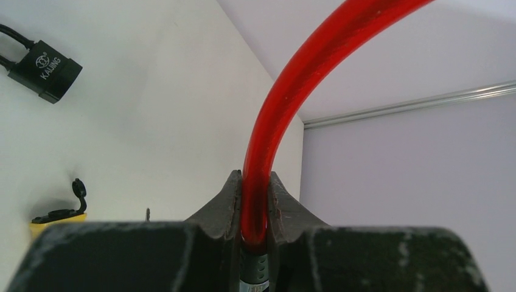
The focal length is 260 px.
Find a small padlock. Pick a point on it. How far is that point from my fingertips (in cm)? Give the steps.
Where the fingertips would meet: at (255, 177), depth ≈ 14.9 cm
Small padlock: at (45, 71), depth ≈ 28.6 cm
Forward = object depth - fingertip depth = 28.6 - 14.9 = 13.7 cm
Right of the fingertips ≈ -23.4 cm
Down from the fingertips ≈ -10.1 cm
Straight-line distance = sqrt(forward^2 + right^2 + down^2) = sqrt(13.7^2 + (-23.4)^2 + (-10.1)^2) = 28.9 cm
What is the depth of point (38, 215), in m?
0.285
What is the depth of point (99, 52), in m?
0.368
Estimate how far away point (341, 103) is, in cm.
95.3
